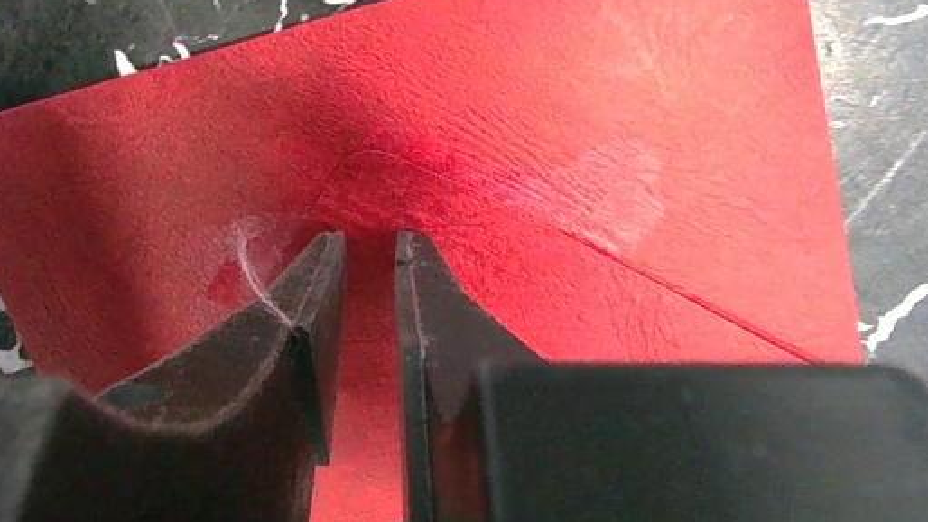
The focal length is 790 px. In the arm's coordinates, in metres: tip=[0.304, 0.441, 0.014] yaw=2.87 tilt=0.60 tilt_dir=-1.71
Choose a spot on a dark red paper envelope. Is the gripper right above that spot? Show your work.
Dark red paper envelope: at (556, 112)
Spot straight below the gripper: (368, 244)
Offset right in the image ≈ 0.035 m
Offset up in the image ≈ 0.027 m
Image right, in the arm's axes = (cos(yaw), sin(yaw)) = (cos(2.87), sin(2.87)) = (-0.963, 0.268)
Image up, in the arm's axes = (-sin(yaw), cos(yaw)) = (-0.268, -0.963)
Move = offset right × image right + offset up × image up = 0.035 × (-0.963, 0.268) + 0.027 × (-0.268, -0.963) = (-0.041, -0.017) m
Target = tip + move = (0.304, 0.441) + (-0.041, -0.017) = (0.263, 0.424) m
Length of the move = √((-0.041)² + (-0.017)²) = 0.044 m
Lined up (within 0.02 m)? 0.044 ≥ 0.02, so no
